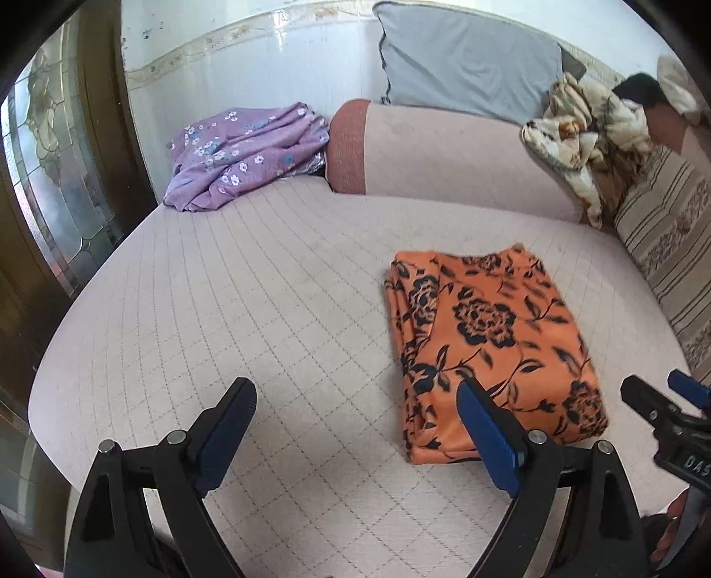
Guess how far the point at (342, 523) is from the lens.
16.5 centimeters.
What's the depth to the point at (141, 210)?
80.5 centimeters.
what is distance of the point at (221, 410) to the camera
8.4 centimeters.
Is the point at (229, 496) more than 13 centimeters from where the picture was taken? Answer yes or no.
Yes.
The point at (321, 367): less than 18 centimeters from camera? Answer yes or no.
No.
